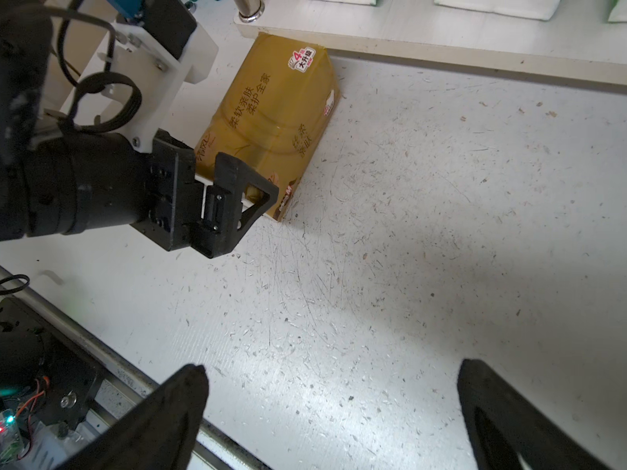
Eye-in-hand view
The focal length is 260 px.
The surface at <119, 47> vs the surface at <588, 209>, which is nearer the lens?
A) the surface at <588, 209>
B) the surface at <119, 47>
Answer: B
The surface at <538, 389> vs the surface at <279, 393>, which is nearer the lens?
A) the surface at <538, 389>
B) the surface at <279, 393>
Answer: A
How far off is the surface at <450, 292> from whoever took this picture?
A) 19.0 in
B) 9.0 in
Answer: B
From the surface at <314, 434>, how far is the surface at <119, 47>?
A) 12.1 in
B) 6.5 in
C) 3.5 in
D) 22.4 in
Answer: A
